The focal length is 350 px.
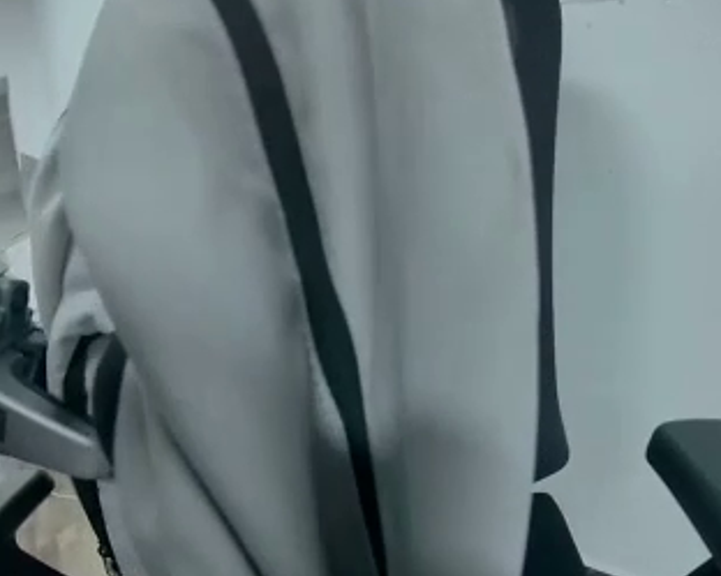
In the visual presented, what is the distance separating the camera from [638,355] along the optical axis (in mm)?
290

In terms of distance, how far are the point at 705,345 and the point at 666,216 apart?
0.448ft

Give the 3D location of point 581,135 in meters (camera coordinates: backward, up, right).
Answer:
(-0.326, 0.169, 0.218)

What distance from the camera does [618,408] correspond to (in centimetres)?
29.4

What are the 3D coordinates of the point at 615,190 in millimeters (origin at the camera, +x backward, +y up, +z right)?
(-312, 113, 251)

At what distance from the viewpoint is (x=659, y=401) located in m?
0.273

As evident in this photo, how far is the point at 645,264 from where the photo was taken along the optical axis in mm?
294

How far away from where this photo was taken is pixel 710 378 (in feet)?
0.812

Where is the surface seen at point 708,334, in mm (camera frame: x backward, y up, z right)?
(-255, -20, 343)

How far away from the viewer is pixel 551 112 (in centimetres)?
28.6

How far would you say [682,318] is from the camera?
0.270 metres

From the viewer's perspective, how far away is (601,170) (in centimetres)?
31.9

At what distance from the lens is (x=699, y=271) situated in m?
0.267
